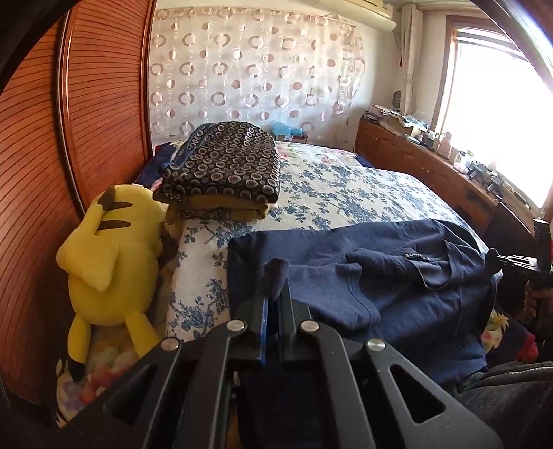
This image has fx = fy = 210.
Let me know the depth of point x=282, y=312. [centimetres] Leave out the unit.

8.8

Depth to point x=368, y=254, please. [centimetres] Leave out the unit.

22.4

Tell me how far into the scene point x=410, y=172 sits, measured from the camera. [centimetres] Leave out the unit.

148.4

